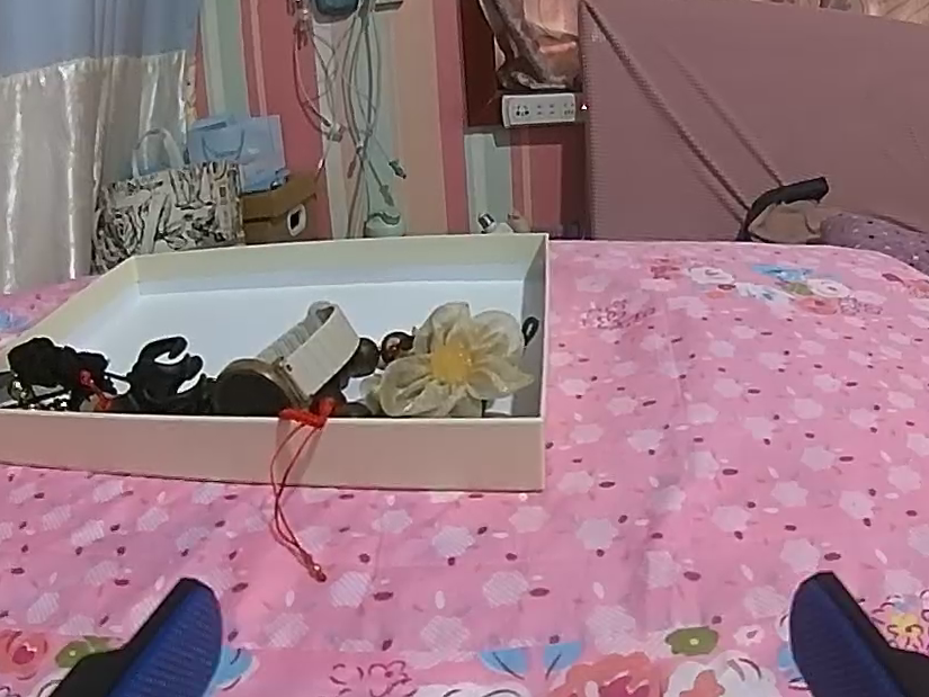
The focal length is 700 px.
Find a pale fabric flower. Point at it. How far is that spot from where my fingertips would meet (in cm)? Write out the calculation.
Where the fingertips would meet: pixel (507, 567), depth ≈ 12.9 cm
Pale fabric flower: pixel (458, 358), depth ≈ 30.1 cm
Forward = object depth - fingertip depth = 30.1 - 12.9 = 17.2 cm
Right of the fingertips ≈ -1.9 cm
Down from the fingertips ≈ -4.4 cm
Total distance = √(forward² + right² + down²) = √(17.2² + (-1.9)² + (-4.4)²) = 17.9 cm
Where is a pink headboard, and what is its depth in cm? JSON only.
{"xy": [895, 133], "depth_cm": 119.7}
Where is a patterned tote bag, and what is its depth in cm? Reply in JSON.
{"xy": [163, 212], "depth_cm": 92.9}
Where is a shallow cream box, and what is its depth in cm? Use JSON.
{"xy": [253, 450], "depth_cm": 27.3}
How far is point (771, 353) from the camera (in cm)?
35.1
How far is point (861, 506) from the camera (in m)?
0.241
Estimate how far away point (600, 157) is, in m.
1.209
